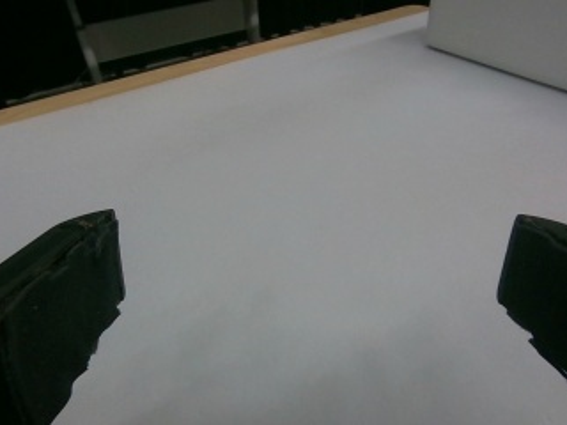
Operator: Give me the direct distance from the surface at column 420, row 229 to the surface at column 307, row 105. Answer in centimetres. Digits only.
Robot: 18.3
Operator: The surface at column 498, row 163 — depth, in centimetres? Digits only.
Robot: 28.3
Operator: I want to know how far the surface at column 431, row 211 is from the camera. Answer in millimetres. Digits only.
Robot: 246
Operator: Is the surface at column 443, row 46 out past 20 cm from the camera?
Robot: yes
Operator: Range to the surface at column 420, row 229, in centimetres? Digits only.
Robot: 23.5
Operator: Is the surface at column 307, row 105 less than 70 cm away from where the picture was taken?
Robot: yes
